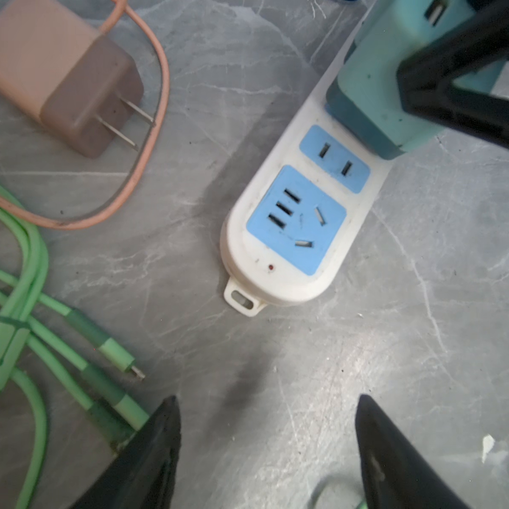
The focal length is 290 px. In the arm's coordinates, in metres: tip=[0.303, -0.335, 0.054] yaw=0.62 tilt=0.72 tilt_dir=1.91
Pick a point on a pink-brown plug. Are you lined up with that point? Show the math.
Pink-brown plug: at (57, 75)
Where the gripper would land if it went straight down: (251, 384)
Error right in the picture ≈ -0.081 m
Error up in the picture ≈ 0.112 m
Picture right, in the arm's axes = (cos(yaw), sin(yaw)) = (cos(0.62), sin(0.62)) = (0.814, 0.581)
Picture up, in the arm's axes = (-sin(yaw), cos(yaw)) = (-0.581, 0.814)
Move = error right × picture right + error up × picture up = -0.081 × (0.814, 0.581) + 0.112 × (-0.581, 0.814) = (-0.131, 0.044) m
Goal = tip + move = (0.303, -0.335) + (-0.131, 0.044) = (0.172, -0.291) m
Length of the move = √((-0.131)² + 0.044²) = 0.138 m
Lined up (within 0.02 m)? 0.138 ≥ 0.02, so no
